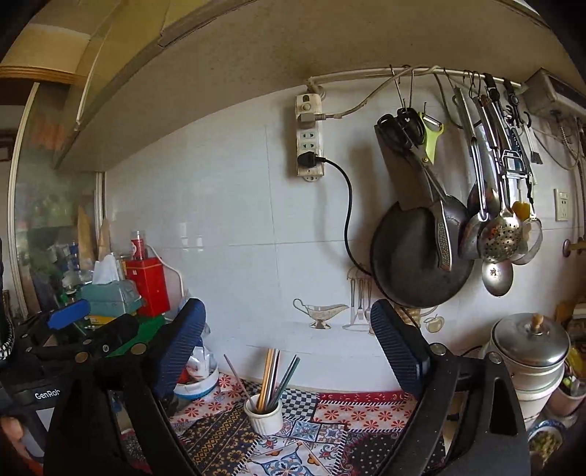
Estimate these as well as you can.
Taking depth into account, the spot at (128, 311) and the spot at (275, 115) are 693 millimeters apart.
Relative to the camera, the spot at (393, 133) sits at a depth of 333 millimeters.
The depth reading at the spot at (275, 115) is 491 millimeters.
